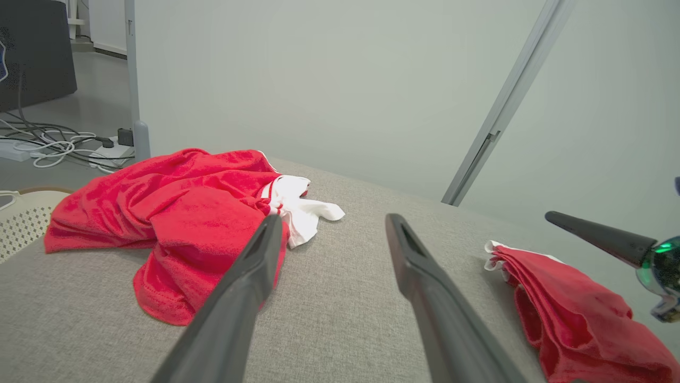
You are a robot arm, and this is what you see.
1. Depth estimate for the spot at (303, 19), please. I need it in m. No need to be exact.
Approximately 0.61 m.
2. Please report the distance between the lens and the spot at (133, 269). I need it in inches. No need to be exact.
Approximately 8 in.
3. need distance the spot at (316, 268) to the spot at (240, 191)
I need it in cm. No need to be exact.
Approximately 13 cm.
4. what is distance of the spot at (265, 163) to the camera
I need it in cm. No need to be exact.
Approximately 35 cm.
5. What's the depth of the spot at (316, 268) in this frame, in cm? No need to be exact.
Approximately 26 cm.
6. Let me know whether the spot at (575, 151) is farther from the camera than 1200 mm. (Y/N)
N.
